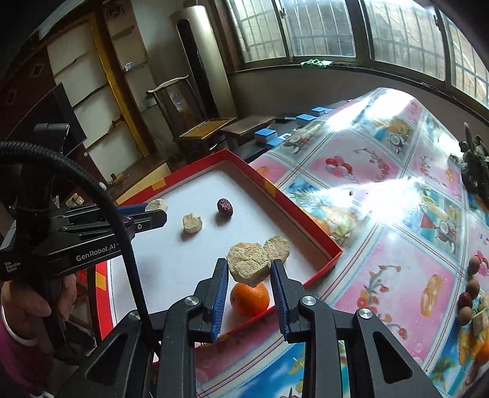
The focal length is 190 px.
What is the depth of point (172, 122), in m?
1.409
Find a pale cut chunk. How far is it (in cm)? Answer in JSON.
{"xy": [248, 263], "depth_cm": 11.7}
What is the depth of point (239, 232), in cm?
22.5
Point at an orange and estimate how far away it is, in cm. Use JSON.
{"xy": [250, 302], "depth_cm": 14.1}
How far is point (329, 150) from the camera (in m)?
0.282
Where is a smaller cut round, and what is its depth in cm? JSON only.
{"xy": [275, 246], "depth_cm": 18.4}
